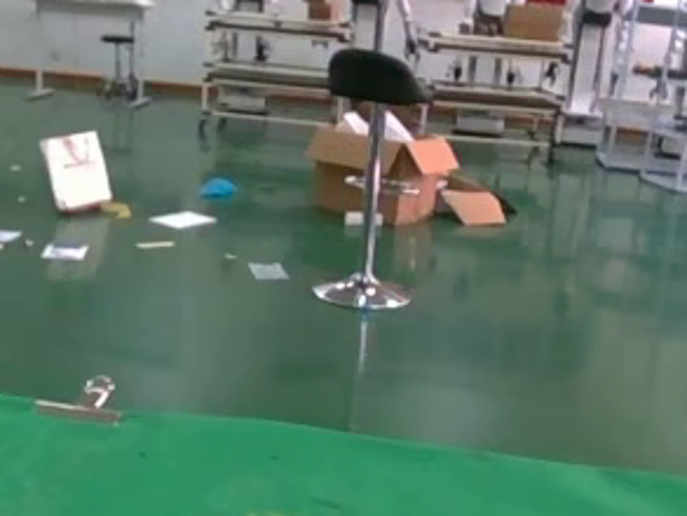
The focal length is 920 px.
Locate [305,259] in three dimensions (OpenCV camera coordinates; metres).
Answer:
(-0.150, 0.007, 3.672)

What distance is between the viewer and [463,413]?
2523 mm

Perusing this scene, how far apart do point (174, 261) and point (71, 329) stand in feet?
2.357

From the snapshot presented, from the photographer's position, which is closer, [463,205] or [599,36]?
[463,205]

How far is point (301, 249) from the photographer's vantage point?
3.763 metres

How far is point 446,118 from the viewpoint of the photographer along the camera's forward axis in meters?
5.695

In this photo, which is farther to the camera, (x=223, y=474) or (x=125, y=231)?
(x=125, y=231)

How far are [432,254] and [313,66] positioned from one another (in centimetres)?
223.5

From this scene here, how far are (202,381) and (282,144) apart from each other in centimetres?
306.3

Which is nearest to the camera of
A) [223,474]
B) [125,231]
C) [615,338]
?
[223,474]

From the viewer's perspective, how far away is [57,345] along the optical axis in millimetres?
2785

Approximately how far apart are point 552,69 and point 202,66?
2.208 metres

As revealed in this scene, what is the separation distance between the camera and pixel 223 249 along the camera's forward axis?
369.4 centimetres

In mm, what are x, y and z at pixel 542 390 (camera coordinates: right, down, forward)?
(587, 392, 2700)

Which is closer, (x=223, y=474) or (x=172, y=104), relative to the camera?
(x=223, y=474)

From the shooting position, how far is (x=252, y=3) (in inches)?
222.22

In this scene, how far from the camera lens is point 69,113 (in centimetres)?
573.0

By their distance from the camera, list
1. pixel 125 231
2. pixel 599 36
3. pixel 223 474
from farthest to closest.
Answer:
pixel 599 36
pixel 125 231
pixel 223 474

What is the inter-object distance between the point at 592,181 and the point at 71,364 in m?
3.397

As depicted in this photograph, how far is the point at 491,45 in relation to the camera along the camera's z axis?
5.420 m

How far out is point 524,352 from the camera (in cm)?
293.4

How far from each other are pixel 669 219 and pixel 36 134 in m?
3.441

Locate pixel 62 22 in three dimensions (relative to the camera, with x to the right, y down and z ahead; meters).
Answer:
(-1.865, -1.558, 6.131)
